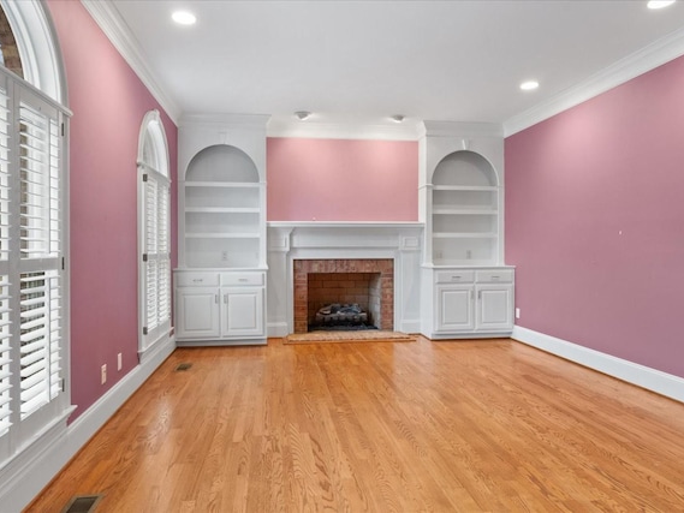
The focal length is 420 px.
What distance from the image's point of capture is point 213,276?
16.1 ft

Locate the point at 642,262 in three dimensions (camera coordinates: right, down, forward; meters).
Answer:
(2.55, 0.05, 3.55)

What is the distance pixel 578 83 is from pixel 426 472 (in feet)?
13.0

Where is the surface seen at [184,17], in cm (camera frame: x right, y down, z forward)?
(-109, -165, 287)

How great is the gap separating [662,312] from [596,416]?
1.14m

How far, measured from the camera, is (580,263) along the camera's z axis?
4.25m

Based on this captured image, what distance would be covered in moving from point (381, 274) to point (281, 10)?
360 centimetres

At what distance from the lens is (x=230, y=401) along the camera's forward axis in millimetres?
3158

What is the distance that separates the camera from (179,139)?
503cm

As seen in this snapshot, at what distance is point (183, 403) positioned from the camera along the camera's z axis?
10.3ft

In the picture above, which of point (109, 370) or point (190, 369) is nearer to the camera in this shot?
point (109, 370)

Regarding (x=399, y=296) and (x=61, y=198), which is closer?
(x=61, y=198)

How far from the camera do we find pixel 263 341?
5.05 m

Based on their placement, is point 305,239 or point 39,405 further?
point 305,239

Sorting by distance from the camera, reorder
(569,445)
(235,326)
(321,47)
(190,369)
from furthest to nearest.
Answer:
1. (235,326)
2. (190,369)
3. (321,47)
4. (569,445)

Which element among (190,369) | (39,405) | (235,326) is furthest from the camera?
(235,326)

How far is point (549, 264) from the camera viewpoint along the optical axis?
471 cm

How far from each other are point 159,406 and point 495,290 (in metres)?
4.10

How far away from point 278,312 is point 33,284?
3565mm

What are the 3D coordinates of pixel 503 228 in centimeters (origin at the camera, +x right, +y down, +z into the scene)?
(217, -37, 563)

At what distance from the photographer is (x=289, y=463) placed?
2250 mm

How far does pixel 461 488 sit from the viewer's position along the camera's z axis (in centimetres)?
203

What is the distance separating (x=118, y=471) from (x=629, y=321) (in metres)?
4.02
